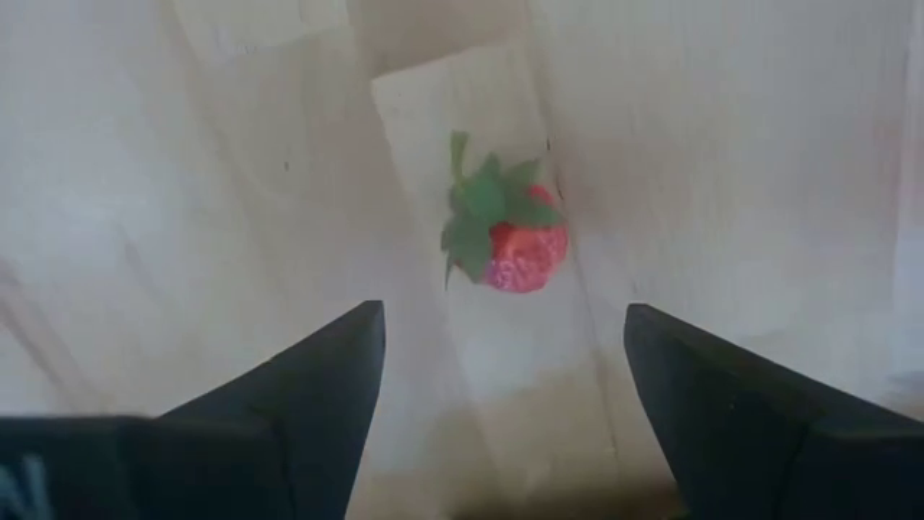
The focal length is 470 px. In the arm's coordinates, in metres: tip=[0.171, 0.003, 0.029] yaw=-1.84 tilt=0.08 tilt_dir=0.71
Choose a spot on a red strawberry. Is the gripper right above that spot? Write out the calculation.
Red strawberry: pixel (514, 249)
Going straight down, the gripper lands at: (503, 304)
Gap right in the picture ≈ 0.002 m
Gap up in the picture ≈ 0.017 m
Picture right, in the arm's axes = (cos(yaw), sin(yaw)) = (cos(-1.84), sin(-1.84)) = (-0.266, -0.964)
Picture up, in the arm's axes = (-sin(yaw), cos(yaw)) = (0.964, -0.266)
Move = gap right × picture right + gap up × picture up = 0.002 × (-0.266, -0.964) + 0.017 × (0.964, -0.266) = (0.016, -0.006) m
Target = tip + move = (0.171, 0.003) + (0.016, -0.006) = (0.187, -0.003) m
Length of the move = √(0.016² + (-0.006)²) = 0.017 m
Lined up (within 0.02 m)? 0.017 < 0.02, so yes
